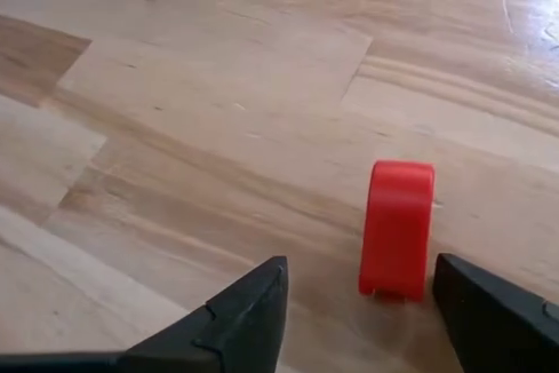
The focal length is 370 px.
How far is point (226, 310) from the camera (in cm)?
7.1
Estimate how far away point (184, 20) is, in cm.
16.0
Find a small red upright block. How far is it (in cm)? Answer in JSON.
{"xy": [398, 230], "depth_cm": 9.2}
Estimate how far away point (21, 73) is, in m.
0.16
